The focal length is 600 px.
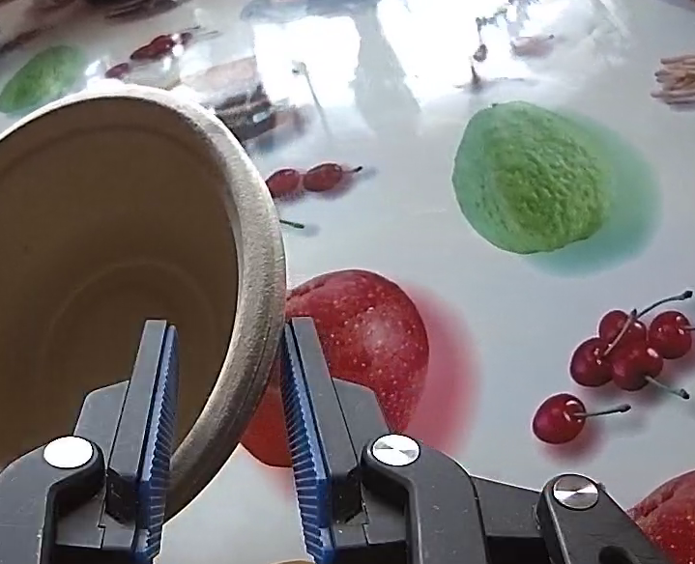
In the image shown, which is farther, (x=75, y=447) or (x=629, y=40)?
(x=629, y=40)

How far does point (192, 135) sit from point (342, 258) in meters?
0.119

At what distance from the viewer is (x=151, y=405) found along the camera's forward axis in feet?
0.302

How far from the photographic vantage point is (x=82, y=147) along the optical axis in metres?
0.161

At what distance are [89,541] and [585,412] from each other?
0.555 feet

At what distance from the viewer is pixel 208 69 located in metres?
0.360

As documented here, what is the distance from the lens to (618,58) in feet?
0.913

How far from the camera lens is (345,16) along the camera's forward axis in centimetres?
36.2

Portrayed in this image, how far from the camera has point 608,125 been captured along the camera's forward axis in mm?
258

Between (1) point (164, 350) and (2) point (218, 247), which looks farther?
(2) point (218, 247)

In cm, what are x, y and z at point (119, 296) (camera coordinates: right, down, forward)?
(-7.0, 0.6, 17.5)

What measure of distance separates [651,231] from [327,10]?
0.263 metres

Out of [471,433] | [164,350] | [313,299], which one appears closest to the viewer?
[164,350]

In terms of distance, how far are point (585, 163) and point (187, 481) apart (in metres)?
0.218

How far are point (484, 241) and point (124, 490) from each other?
192 millimetres

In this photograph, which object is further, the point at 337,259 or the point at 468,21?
the point at 468,21

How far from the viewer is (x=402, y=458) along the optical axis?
84 mm

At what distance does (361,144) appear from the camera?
28.9cm

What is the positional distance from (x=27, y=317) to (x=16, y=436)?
4.0 cm

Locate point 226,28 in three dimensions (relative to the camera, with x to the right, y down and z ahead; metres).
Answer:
(-0.082, -0.179, 0.387)

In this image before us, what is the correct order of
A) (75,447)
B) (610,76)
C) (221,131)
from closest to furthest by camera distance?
1. (75,447)
2. (221,131)
3. (610,76)

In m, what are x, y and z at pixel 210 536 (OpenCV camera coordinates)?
(-0.043, 0.090, 0.191)

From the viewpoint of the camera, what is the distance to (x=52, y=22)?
47.5cm
